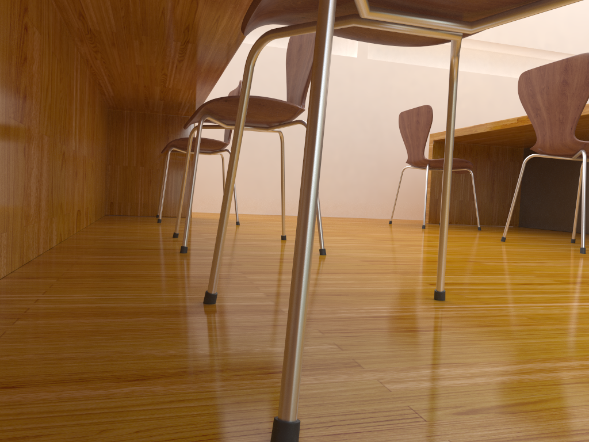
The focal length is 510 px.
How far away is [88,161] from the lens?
1.88 metres

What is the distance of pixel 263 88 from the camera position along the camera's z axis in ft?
12.0

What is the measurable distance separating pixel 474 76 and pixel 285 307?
3.94 metres

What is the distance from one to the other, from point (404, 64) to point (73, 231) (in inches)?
122

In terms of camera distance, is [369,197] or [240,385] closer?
[240,385]

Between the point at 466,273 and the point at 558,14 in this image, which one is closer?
the point at 466,273

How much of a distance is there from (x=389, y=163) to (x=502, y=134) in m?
1.10

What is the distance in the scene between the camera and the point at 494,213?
3579mm

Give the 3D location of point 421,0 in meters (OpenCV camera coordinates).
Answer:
(0.13, -0.22, 0.50)

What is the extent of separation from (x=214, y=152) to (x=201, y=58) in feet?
3.16

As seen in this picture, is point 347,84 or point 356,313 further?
point 347,84

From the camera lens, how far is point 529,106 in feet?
6.66

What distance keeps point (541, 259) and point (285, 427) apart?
1387mm

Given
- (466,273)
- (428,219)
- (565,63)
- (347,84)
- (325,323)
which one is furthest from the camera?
(347,84)

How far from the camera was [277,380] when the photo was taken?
0.42 meters

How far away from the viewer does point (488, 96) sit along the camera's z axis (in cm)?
418

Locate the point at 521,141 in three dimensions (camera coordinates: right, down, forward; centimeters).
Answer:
(145, -50, 325)

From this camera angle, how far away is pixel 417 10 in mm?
531

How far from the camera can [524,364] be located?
0.50m

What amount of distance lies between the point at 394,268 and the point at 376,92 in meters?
2.99

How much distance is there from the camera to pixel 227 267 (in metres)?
1.03

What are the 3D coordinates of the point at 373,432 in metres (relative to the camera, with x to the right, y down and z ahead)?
(0.05, 0.14, 0.34)

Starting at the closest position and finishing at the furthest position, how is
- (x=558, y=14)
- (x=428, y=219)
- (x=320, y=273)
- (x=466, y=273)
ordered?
(x=320, y=273) < (x=466, y=273) < (x=428, y=219) < (x=558, y=14)
